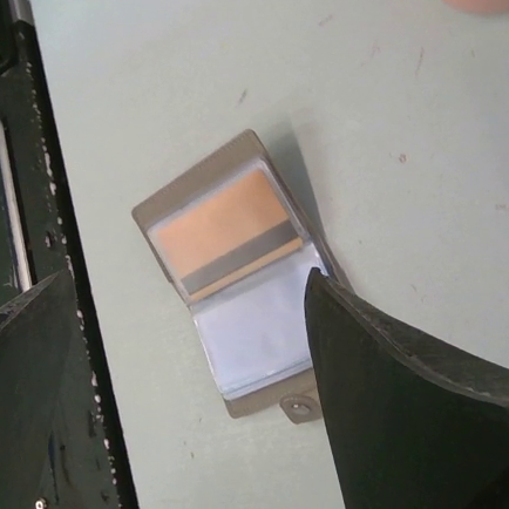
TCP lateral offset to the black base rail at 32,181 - 5.5 in left.
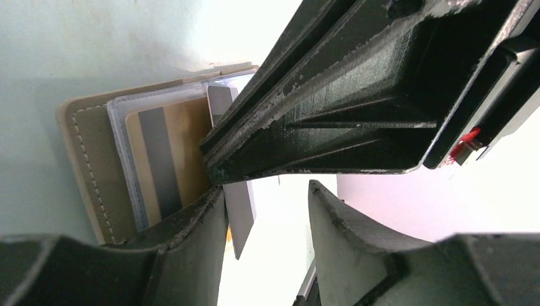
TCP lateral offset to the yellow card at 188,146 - 1.4 in left.
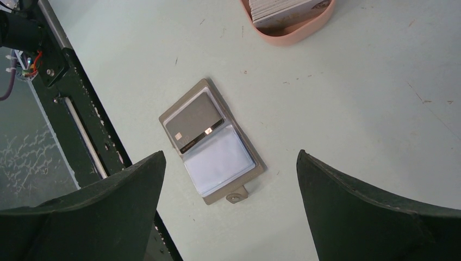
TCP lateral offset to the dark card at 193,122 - 2.2 in left.
